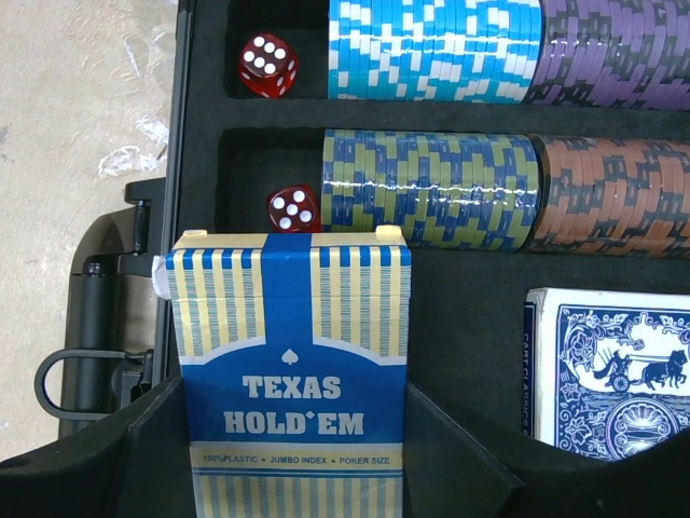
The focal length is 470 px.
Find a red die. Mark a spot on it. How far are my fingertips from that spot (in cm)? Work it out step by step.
Where the fingertips would meet: at (296, 380), depth ≈ 14.6 cm
Red die: at (267, 62), depth ≈ 17.4 cm
Ahead = object depth - fingertip depth = 17.4 - 14.6 = 2.8 cm
Right of the fingertips ≈ -1.1 cm
Down from the fingertips ≈ -11.1 cm
Distance = √(ahead² + right² + down²) = √(2.8² + (-1.1)² + (-11.1)²) = 11.5 cm
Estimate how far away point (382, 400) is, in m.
0.122
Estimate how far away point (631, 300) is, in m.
0.148
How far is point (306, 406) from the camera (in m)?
0.123
